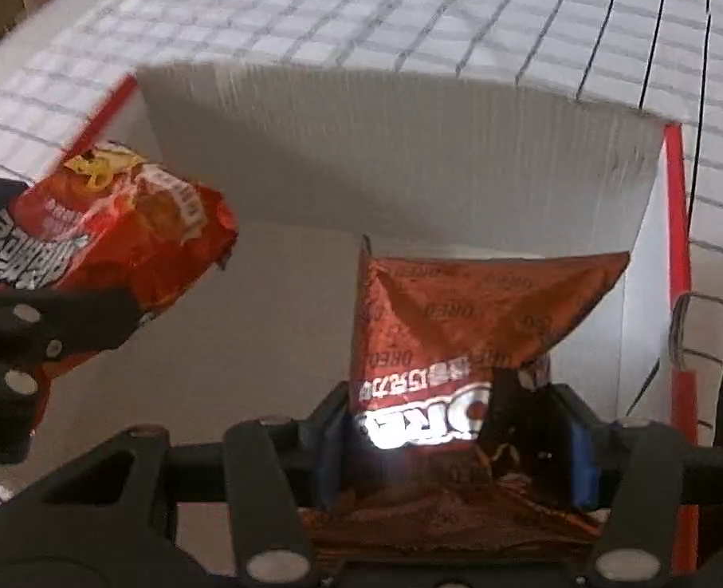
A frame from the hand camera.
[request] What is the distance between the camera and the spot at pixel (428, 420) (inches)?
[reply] 4.4in.
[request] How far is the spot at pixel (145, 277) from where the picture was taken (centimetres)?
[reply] 17.0cm.
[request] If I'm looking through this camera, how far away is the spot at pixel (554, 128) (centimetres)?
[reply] 24.9cm.
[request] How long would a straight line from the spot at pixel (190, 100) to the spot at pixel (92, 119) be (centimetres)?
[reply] 5.5cm.
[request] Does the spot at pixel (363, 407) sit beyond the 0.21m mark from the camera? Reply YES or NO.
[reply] NO.
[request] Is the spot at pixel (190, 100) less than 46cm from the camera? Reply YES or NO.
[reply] YES.
